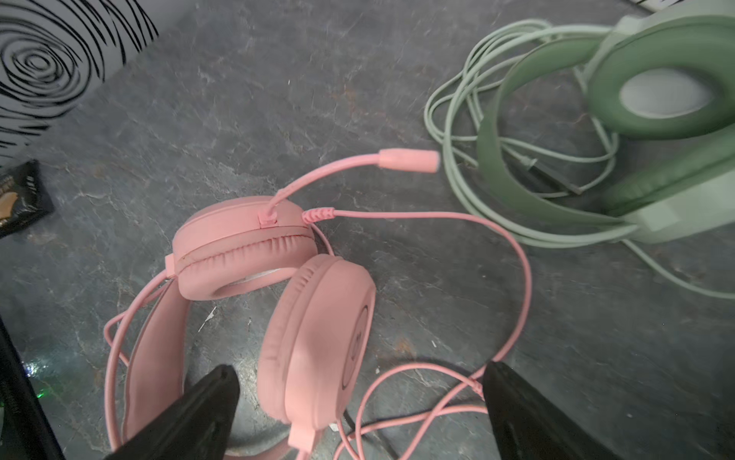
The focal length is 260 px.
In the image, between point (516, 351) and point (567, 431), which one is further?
point (516, 351)

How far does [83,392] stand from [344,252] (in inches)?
10.64

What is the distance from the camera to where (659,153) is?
9.60 inches

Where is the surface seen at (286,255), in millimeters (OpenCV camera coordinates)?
(-50, 18, 177)

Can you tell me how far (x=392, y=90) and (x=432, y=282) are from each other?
0.662 ft

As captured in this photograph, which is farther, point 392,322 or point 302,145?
point 302,145

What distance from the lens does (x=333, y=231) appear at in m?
0.26

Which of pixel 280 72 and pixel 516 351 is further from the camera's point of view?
pixel 280 72

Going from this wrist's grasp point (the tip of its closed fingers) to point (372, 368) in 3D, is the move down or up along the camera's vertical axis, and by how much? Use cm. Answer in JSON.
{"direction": "down", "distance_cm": 6.3}

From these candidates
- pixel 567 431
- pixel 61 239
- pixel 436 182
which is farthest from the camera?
pixel 61 239

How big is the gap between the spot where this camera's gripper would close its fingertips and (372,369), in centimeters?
14.3

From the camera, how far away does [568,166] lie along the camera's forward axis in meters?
0.25

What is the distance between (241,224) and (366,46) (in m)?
0.27

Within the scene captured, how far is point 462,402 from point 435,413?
0.02m

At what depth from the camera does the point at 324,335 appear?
0.458ft

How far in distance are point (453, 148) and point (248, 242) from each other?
20.8 centimetres

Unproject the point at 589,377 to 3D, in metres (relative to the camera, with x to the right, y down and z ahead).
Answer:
(0.185, 0.112, 0.205)

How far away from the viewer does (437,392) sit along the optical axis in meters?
0.21

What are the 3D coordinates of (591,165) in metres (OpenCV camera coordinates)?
(0.223, -0.055, 0.246)

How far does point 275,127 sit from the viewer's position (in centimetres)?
29.3

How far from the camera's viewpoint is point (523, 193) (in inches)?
7.61

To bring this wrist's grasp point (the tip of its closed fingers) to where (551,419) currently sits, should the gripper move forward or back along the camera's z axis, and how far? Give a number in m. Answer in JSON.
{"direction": "back", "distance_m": 0.030}

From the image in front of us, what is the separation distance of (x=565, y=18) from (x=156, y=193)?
498mm

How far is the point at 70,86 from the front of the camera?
0.37 m

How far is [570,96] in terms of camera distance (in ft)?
0.88

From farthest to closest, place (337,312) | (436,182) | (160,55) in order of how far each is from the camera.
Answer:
(160,55) → (436,182) → (337,312)

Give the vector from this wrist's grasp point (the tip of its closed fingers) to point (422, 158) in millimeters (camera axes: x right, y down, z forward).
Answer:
(30, -80, 24)
